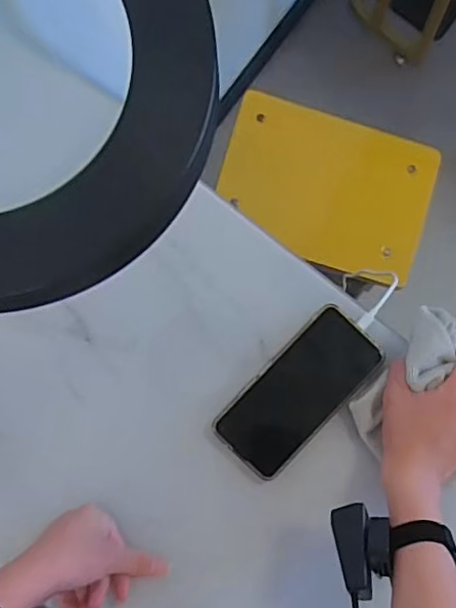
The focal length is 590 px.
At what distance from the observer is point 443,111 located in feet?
6.49

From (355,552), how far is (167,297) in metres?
0.30

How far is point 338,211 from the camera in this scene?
1073 mm

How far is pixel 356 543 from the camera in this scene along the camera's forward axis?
431mm

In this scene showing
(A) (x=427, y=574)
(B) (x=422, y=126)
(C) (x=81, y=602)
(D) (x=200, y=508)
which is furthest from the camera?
(B) (x=422, y=126)

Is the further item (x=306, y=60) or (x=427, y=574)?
(x=306, y=60)

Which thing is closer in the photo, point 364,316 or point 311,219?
point 364,316

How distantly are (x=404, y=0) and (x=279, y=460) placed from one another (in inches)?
56.59

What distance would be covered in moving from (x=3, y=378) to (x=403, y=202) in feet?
2.36

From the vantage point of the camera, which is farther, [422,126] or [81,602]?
[422,126]

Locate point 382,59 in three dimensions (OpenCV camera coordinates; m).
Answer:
(0.396, -0.600, 1.587)

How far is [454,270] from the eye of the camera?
195.4 cm

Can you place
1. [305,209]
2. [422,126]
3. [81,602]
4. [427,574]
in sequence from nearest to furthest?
[427,574] < [81,602] < [305,209] < [422,126]

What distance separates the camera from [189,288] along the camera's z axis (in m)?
0.59

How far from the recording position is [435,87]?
1958 mm

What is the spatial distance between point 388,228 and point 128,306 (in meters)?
0.61

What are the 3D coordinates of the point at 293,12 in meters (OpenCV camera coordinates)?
(0.164, -0.669, 1.530)

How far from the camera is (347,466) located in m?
0.54

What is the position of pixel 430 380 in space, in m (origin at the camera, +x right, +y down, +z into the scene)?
(0.179, 0.067, 0.505)

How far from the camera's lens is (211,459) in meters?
0.56

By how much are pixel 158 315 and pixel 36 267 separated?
1.266 ft

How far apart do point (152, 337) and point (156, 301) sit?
3.4cm

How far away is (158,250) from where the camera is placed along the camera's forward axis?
0.59 m
